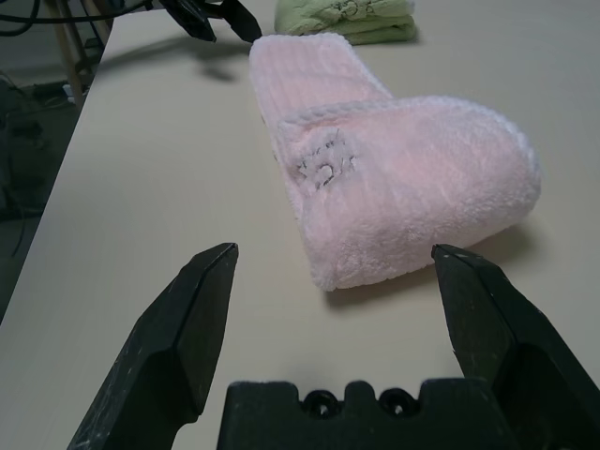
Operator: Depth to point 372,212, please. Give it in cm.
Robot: 13.9cm
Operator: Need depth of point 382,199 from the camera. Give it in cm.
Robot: 14.0cm
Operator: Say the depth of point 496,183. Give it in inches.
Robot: 5.5in
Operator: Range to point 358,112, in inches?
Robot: 7.7in
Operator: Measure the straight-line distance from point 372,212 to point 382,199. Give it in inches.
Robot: 0.3in
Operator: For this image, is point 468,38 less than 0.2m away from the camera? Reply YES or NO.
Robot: NO
